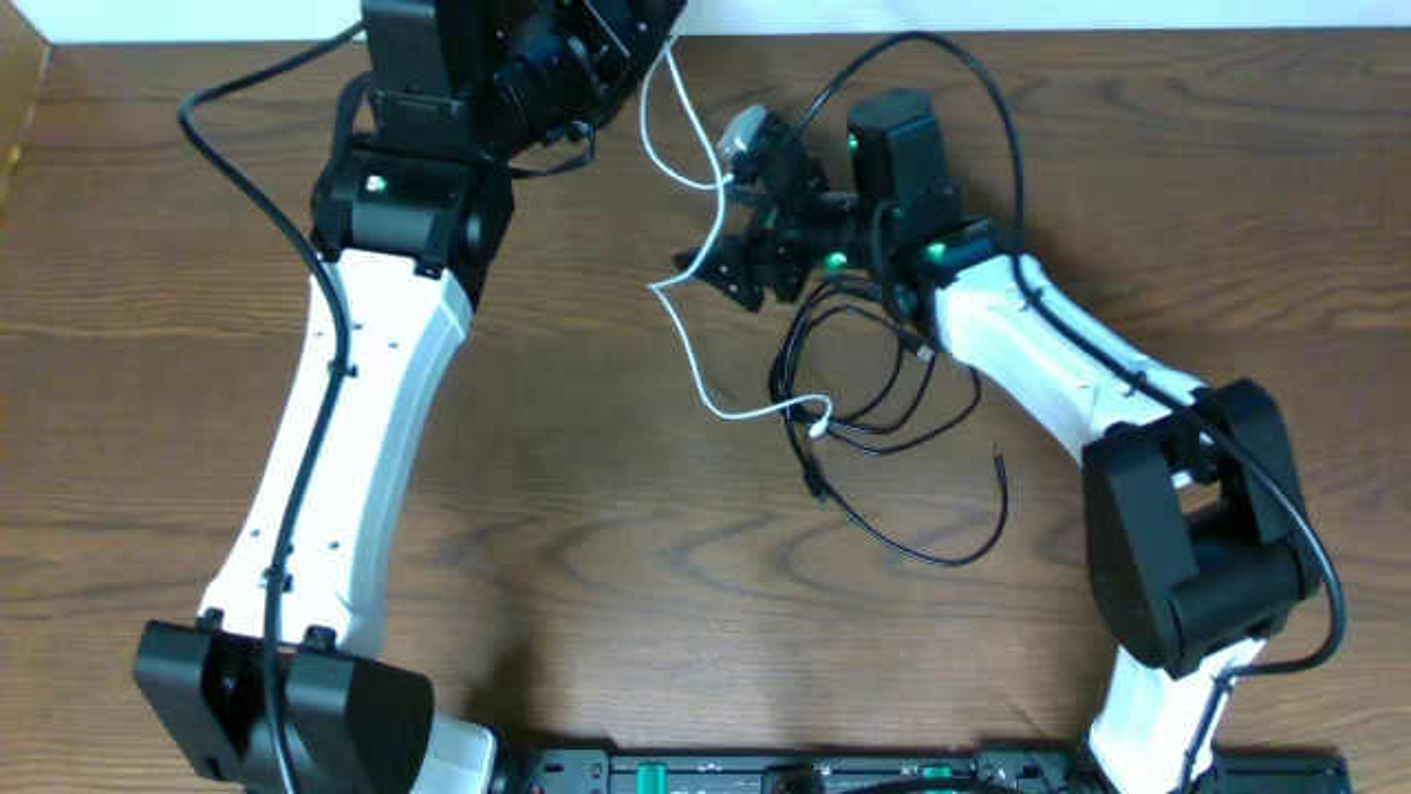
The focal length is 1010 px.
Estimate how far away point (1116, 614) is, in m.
0.522
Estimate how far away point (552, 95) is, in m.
0.554
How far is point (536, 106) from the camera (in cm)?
54.9
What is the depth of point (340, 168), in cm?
48.6
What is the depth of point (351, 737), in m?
0.408
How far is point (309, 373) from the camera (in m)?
0.451
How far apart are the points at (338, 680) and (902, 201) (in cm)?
45.5
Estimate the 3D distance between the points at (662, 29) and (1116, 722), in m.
0.517
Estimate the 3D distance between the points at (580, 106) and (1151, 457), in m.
0.357
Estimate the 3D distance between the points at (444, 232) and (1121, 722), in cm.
50.2
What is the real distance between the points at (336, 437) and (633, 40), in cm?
27.0
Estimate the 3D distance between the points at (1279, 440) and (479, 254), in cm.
39.3
